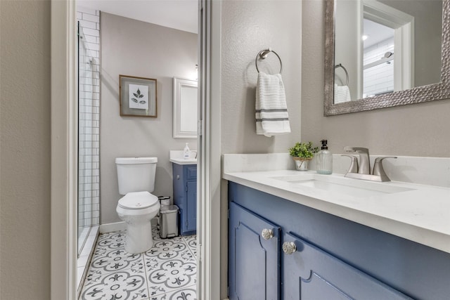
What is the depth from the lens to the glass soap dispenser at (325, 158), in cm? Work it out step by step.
Edge pixels: (324, 139), (324, 174)
Actual size parallel to the image plane ≈ 19.6 cm
Size in the image = 174 − 139 = 35 px
Focal length ≈ 210 px
Distance = focal length × actual size ÷ size in the image = 210 × 19.6 ÷ 35 = 117.6 cm
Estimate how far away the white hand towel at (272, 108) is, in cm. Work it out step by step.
Edge pixels: (263, 72), (269, 136)
Actual size parallel to the image plane ≈ 37.4 cm
Size in the image = √((269 − 263)² + (136 − 72)²) = 64 px
Distance = focal length × actual size ÷ size in the image = 210 × 37.4 ÷ 64 = 122.7 cm
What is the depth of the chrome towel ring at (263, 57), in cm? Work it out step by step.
Edge pixels: (254, 61), (282, 61)
Actual size parallel to the image plane ≈ 16.3 cm
Size in the image = 282 − 254 = 28 px
Distance = focal length × actual size ÷ size in the image = 210 × 16.3 ÷ 28 = 122.2 cm
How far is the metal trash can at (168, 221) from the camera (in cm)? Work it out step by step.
Edge pixels: (168, 205), (168, 237)
Actual size parallel to the image plane ≈ 34.1 cm
Size in the image = 237 − 205 = 32 px
Distance = focal length × actual size ÷ size in the image = 210 × 34.1 ÷ 32 = 223.8 cm
